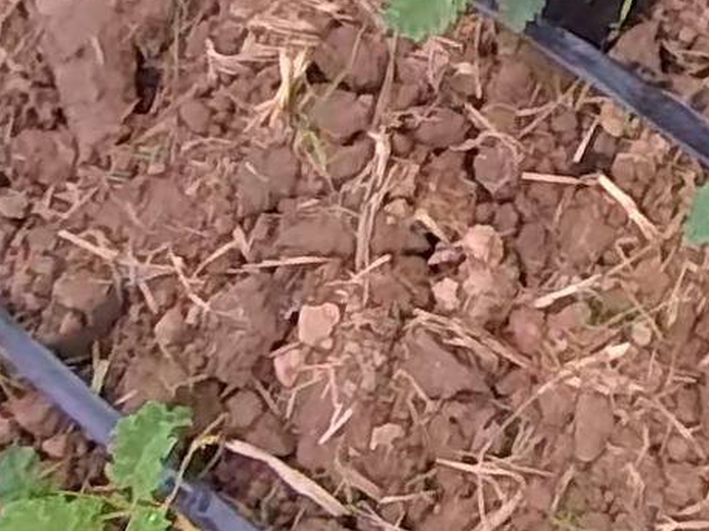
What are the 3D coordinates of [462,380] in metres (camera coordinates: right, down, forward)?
(0.070, 0.073, 0.633)

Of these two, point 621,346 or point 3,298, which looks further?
point 3,298

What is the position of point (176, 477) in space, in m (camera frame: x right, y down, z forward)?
(-0.106, 0.131, 0.638)

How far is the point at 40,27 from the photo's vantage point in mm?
765

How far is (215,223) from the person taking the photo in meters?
0.69

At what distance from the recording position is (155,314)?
699 mm

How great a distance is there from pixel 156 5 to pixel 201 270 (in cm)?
20.4

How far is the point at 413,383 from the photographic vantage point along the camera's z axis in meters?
0.63

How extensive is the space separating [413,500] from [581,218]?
213mm

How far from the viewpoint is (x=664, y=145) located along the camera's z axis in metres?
0.62

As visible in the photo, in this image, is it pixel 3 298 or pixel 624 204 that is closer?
pixel 624 204

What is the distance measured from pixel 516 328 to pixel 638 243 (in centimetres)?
9.6

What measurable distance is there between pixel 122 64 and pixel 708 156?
1.378ft

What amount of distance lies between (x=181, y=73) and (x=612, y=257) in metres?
0.33

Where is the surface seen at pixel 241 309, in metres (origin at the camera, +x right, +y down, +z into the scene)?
(-0.069, 0.028, 0.656)

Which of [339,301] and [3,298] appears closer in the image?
[339,301]

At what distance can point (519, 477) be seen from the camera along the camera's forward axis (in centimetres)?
62.6

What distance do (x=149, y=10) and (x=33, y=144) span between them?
12.6cm

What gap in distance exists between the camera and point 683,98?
620 mm

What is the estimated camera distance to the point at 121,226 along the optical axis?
71.3 centimetres

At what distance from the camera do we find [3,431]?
687 mm
